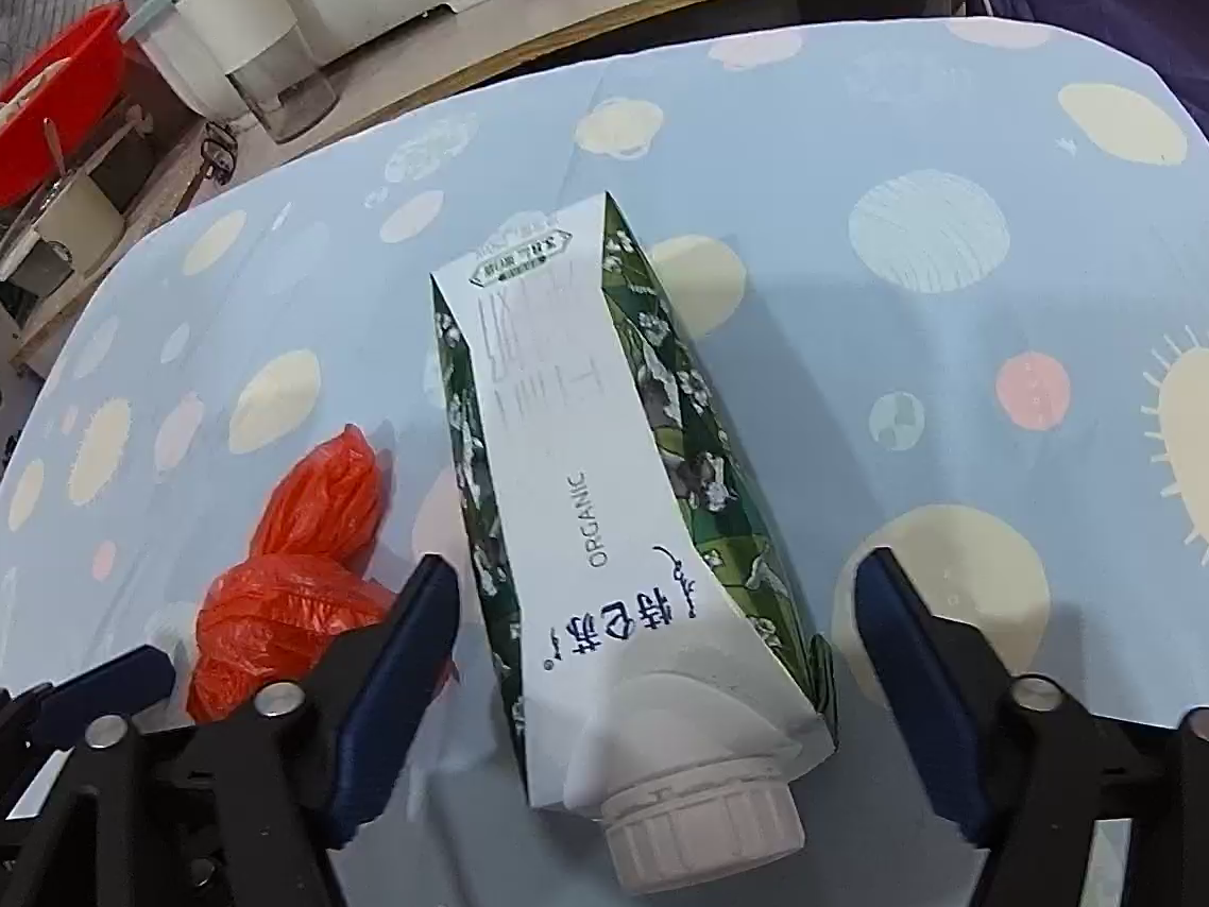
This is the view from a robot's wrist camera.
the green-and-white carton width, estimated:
0.047 m
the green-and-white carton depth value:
0.102 m
